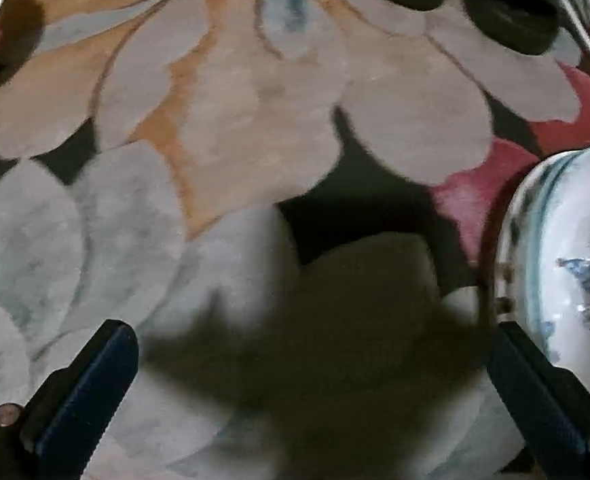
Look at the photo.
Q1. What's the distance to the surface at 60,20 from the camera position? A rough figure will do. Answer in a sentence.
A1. The surface at 60,20 is at a depth of 23 centimeters.

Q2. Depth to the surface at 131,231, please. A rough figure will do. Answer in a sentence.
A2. The surface at 131,231 sits 20 centimeters from the camera.

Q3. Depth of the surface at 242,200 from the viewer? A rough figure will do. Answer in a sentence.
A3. By my estimate, the surface at 242,200 is 22 centimeters from the camera.

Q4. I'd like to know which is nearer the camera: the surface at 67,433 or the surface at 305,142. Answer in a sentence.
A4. The nearer to the camera, of the surface at 67,433 and the surface at 305,142, is the surface at 67,433.

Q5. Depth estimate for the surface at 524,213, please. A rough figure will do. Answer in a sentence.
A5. The distance from the camera to the surface at 524,213 is 20 centimeters.

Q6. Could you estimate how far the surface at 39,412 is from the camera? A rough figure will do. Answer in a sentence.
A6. The camera is separated from the surface at 39,412 by 7 centimeters.

